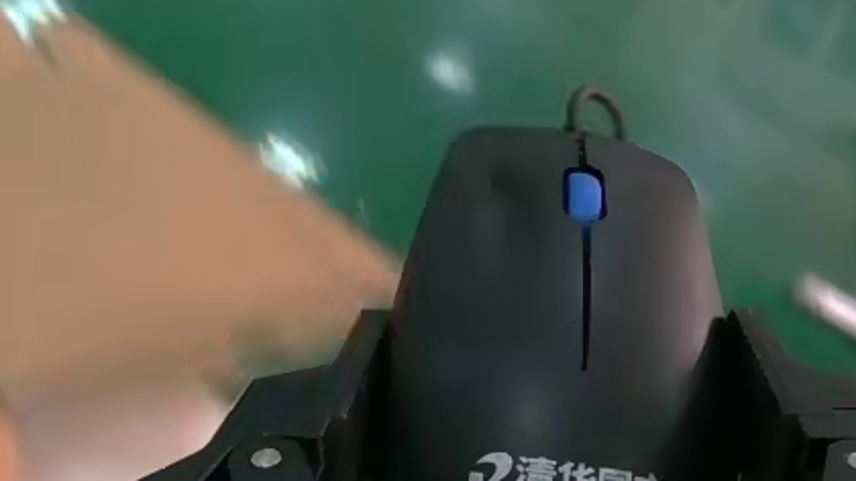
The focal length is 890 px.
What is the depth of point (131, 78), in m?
0.531
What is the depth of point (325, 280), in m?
0.446
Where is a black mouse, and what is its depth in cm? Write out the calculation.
Location: (559, 477)
Edge pixels: (384, 410), (705, 428)
Size in pixels = √((705 − 384)² + (428 − 410)²) = 322 px
Real size ≈ 4.9 cm
Distance = focal length × real size / size in pixels = 890 × 4.9 / 322 = 13.5 cm
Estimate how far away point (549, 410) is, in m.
0.128
